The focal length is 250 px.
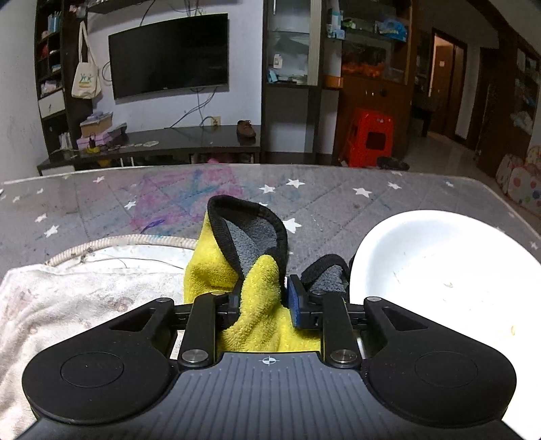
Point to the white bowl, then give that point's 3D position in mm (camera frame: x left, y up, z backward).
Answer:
(439, 270), at (-144, -41, -175)

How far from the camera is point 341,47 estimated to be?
1503 mm

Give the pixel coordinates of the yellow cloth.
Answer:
(236, 270)

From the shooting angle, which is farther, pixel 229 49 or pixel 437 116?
pixel 437 116

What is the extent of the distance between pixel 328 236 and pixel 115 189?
27.3 centimetres

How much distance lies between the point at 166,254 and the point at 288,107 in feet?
6.008

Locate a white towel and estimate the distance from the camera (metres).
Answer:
[84, 298], 0.147 metres

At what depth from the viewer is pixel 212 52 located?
5.020 ft

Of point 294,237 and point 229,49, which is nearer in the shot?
point 294,237

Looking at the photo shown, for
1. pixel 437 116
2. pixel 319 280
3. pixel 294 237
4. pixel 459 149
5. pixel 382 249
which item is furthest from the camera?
pixel 437 116

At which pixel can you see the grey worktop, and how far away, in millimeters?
(321,200), 277 millimeters

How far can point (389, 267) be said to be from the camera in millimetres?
166

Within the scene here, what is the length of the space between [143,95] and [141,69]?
0.770ft

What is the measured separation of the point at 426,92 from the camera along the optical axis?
11.786ft

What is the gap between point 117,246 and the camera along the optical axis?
20.2cm

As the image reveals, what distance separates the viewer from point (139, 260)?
19.1cm

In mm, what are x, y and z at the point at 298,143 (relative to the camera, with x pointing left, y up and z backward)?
(-234, 636, -1949)

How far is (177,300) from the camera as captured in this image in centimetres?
16.2

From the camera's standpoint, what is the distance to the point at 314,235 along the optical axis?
22.5cm

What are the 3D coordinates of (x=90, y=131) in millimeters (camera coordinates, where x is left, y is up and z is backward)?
(1424, 725, -1540)

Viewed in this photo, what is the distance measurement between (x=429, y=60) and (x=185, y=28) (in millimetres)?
4217
